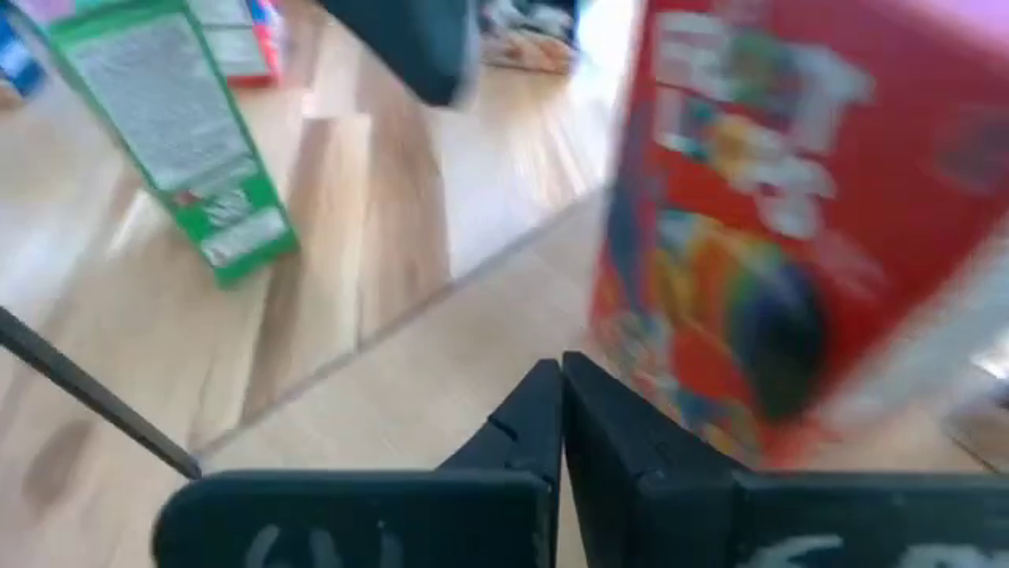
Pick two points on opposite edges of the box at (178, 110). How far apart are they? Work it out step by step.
Physical size ≈ 4.2 cm
Endpoints: (124, 146), (223, 82)
Size in the image = √((223 - 124)² + (146 - 82)²) = 118 px
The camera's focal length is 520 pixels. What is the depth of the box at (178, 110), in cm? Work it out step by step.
Distance = focal length × physical size / size in the image = 520 × 4.2 / 118 = 18.5 cm
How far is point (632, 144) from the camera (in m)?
0.12
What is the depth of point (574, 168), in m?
0.31
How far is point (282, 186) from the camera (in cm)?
29.6
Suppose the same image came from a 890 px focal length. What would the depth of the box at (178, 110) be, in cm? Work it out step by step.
Distance = focal length × physical size / size in the image = 890 × 4.2 / 118 = 31.7 cm
